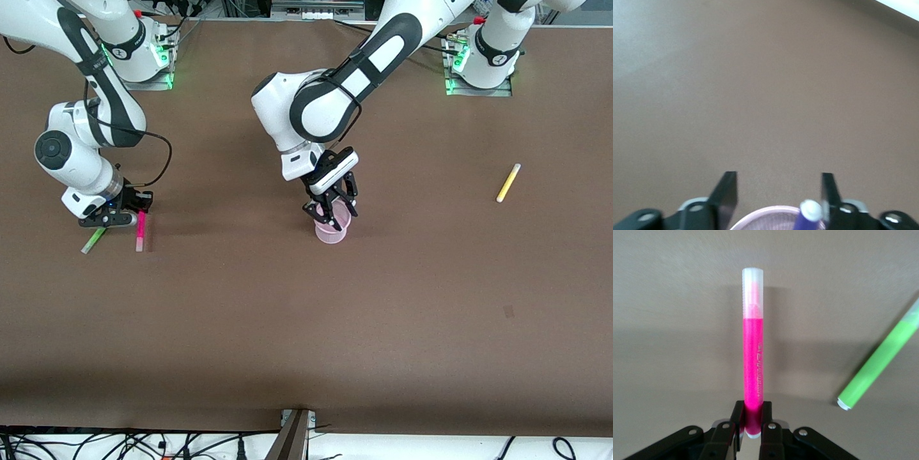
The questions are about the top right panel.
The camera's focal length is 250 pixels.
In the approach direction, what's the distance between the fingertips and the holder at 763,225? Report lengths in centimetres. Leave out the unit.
7.3
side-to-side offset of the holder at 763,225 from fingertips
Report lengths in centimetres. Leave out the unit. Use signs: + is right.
-2.0
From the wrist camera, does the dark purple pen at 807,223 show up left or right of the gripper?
right
